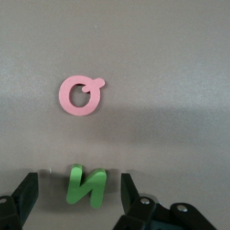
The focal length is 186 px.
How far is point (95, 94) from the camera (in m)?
0.147
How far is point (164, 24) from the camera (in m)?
0.152
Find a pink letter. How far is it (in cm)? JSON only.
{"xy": [80, 95], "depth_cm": 15.5}
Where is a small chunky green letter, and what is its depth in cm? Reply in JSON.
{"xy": [87, 184], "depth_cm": 15.3}
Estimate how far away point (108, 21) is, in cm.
15.1
